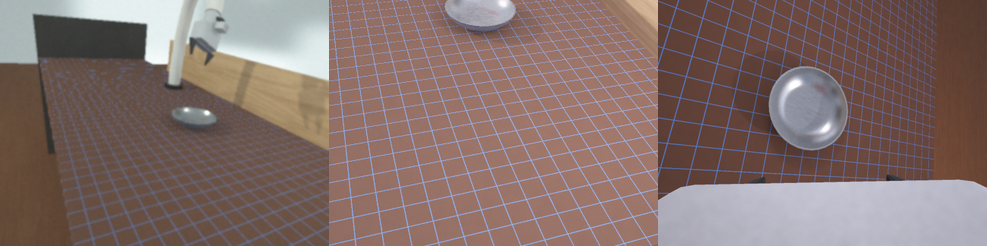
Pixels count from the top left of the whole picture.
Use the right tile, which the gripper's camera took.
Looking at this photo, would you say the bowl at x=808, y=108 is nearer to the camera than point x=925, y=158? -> yep
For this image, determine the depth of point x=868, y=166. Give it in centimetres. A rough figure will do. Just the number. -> 35
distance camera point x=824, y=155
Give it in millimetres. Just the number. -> 309
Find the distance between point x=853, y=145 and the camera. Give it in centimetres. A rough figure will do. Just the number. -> 34
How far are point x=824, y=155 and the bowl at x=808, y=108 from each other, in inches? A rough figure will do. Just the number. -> 4
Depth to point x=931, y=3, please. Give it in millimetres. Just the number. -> 527
